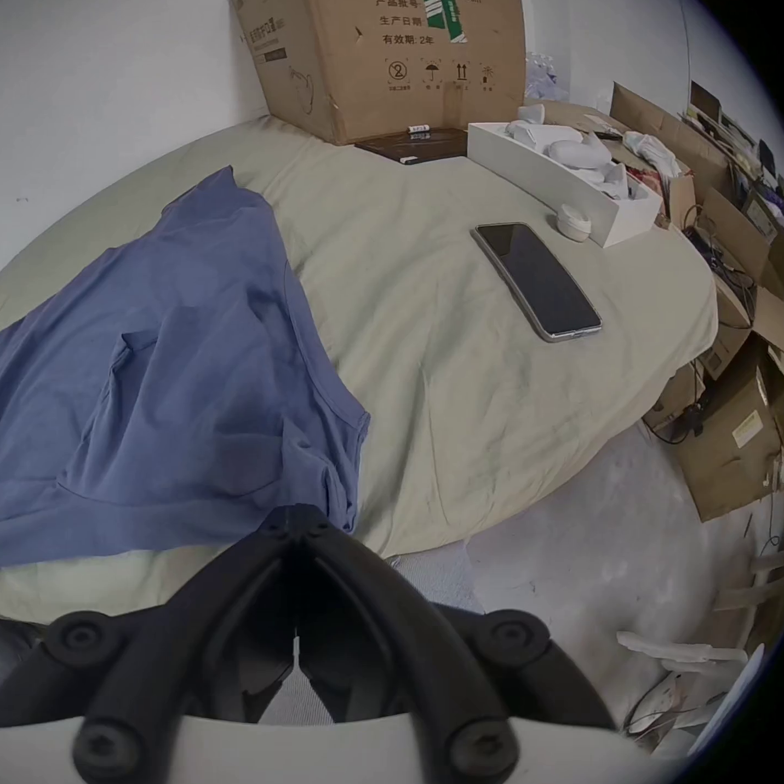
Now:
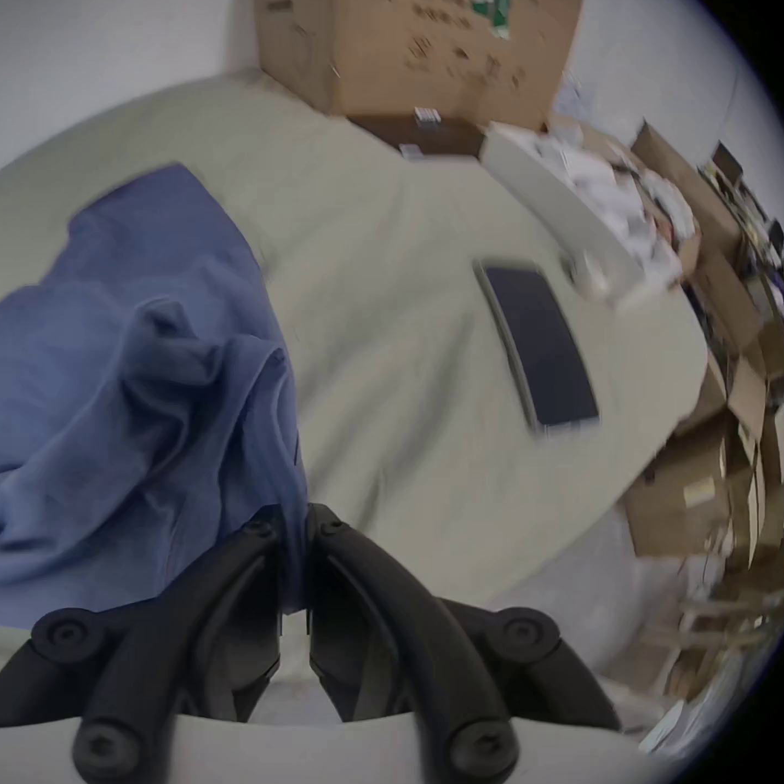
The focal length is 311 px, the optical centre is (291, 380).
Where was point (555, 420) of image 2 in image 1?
[561, 330]
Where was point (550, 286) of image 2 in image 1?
[537, 235]
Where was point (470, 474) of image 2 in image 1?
[494, 370]
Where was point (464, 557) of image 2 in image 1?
[506, 437]
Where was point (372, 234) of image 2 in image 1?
[385, 222]
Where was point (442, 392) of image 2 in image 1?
[458, 316]
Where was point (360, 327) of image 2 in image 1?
[386, 283]
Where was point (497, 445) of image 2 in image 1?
[512, 349]
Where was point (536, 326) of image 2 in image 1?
[529, 264]
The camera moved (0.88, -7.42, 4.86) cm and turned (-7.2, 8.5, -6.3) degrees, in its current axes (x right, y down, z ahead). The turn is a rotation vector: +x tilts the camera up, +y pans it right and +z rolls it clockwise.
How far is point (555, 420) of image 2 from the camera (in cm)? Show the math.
Match in image 1: (561, 330)
Lens distortion: too large to triangulate
Estimated depth: about 16.8 cm
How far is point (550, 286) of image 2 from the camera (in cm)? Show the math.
Match in image 1: (537, 235)
Lens distortion: too large to triangulate
Estimated depth: about 21.8 cm
